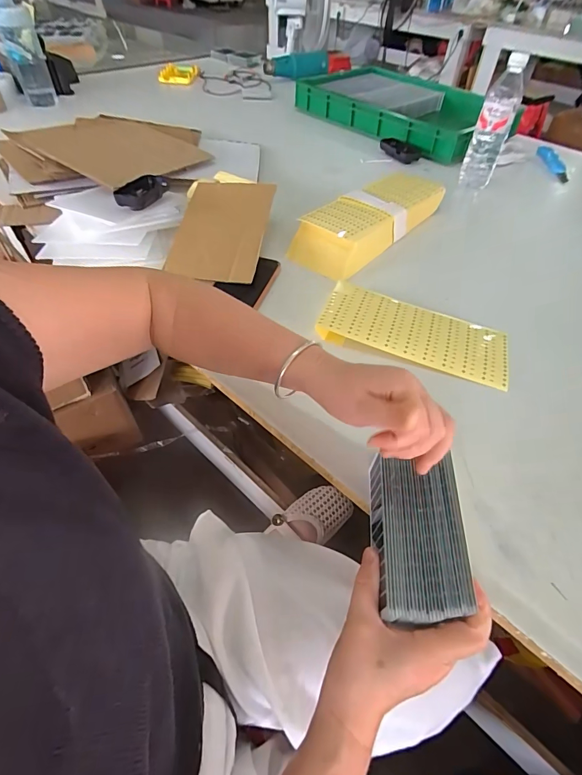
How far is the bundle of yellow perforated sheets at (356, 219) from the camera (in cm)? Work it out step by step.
Edges: (300, 265), (421, 176)
Physical span: about 27.5 cm
Span in the image = sqrt((421 - 300)^2 + (265 - 176)^2) = 150 px
Focal length: about 380 px
Distance = focal length * physical span / span in the image = 380 * 27.5 / 150 = 69.7 cm
